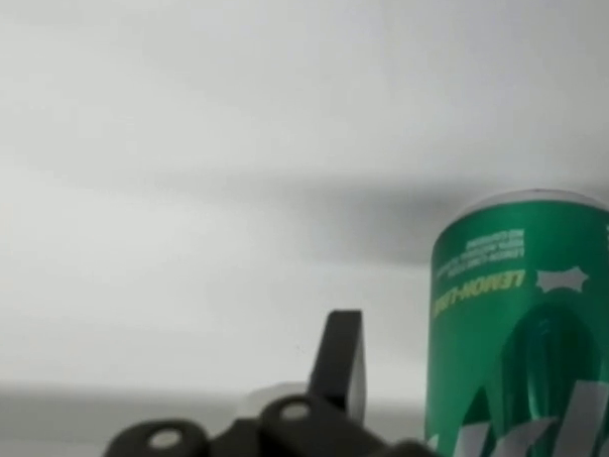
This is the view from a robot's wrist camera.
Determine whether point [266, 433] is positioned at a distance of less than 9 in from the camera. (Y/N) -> Y.
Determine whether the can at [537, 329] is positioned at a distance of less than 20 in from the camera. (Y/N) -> Y.
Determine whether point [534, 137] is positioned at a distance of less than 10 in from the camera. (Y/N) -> Y.
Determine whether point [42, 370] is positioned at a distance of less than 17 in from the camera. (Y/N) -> Y.
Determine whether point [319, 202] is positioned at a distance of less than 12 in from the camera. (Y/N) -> Y.
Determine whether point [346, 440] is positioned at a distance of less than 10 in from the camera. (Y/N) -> Y.
